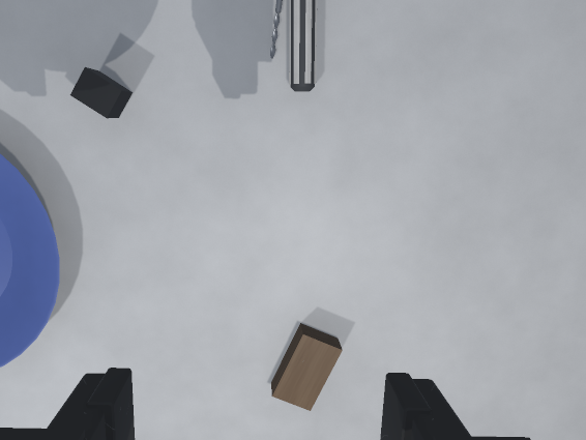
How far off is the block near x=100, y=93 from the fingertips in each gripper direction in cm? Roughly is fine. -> 11 centimetres to the left, 10 centimetres up and 22 centimetres forward, relative to the hand.
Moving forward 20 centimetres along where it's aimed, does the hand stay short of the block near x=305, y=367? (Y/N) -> Y.
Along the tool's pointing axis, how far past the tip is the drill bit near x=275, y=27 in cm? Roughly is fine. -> The drill bit near x=275, y=27 is 25 centimetres ahead.
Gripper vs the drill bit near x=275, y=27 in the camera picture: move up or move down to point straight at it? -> Up from the camera's view.
